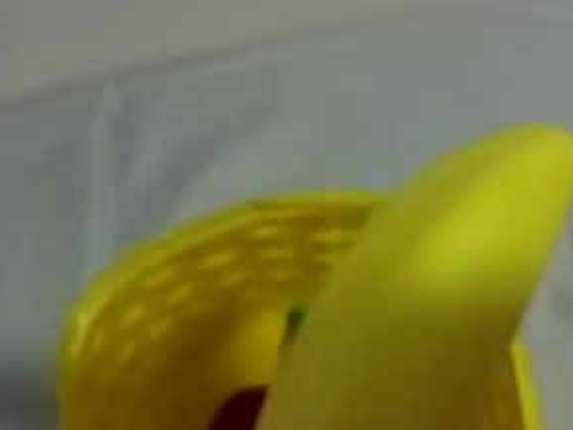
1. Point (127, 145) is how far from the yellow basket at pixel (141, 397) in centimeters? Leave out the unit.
19.6
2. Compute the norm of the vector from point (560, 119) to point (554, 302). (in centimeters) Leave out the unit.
11.5
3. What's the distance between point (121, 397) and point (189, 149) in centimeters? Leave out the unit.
19.2
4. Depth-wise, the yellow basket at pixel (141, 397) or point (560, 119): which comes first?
yellow basket at pixel (141, 397)
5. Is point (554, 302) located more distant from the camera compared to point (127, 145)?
No.
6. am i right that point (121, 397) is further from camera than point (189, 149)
No.
